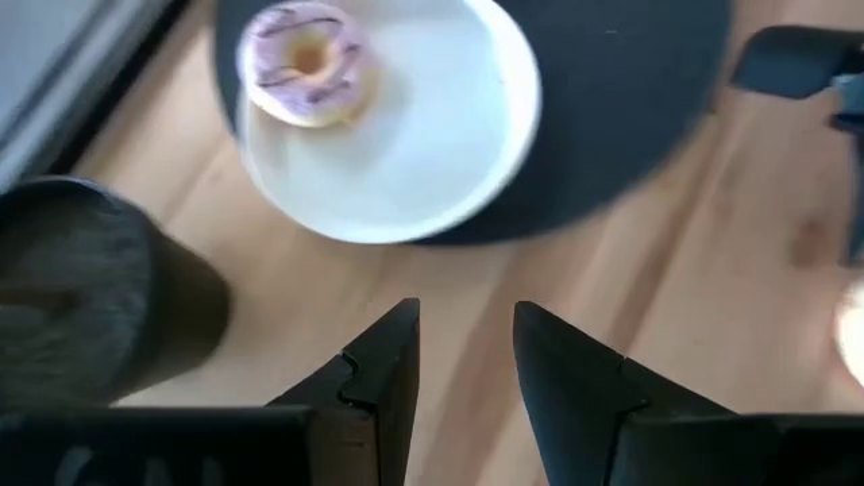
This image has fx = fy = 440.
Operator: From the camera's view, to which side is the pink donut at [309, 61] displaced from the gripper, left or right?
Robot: left
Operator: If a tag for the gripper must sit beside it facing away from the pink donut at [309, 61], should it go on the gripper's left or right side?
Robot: right
